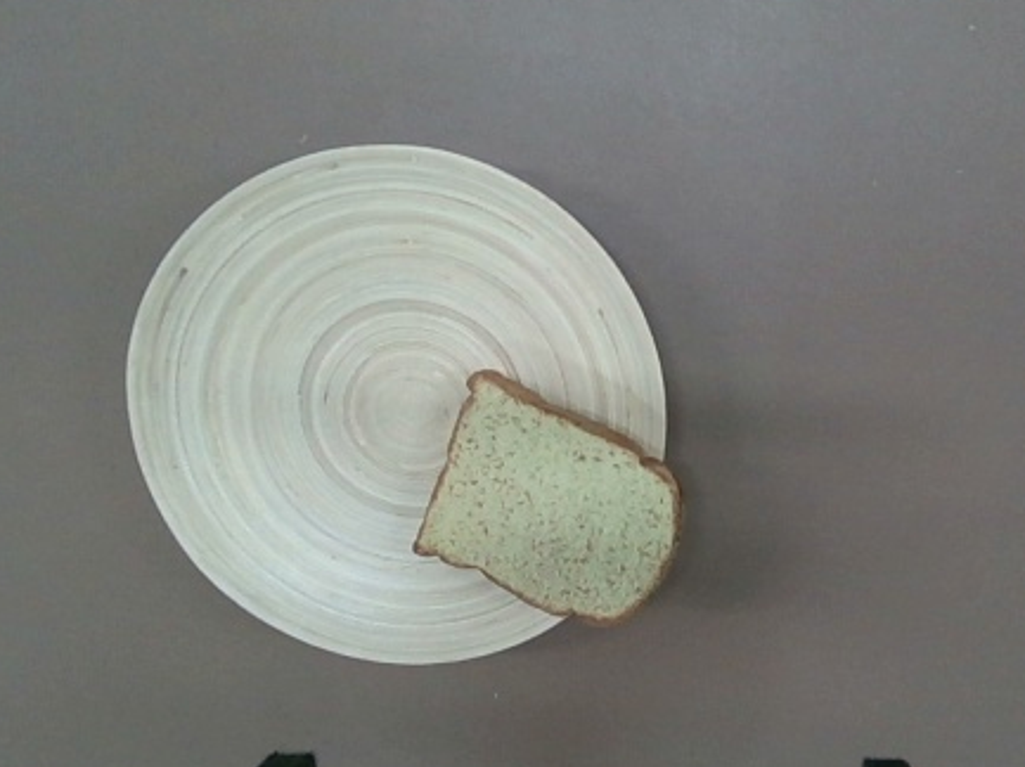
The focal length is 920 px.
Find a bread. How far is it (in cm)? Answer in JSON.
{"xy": [552, 503], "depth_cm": 51.4}
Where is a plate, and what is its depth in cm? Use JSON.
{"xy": [316, 325], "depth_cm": 52.1}
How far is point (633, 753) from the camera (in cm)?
60.8
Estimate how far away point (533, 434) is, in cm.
51.1
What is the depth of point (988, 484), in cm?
56.2
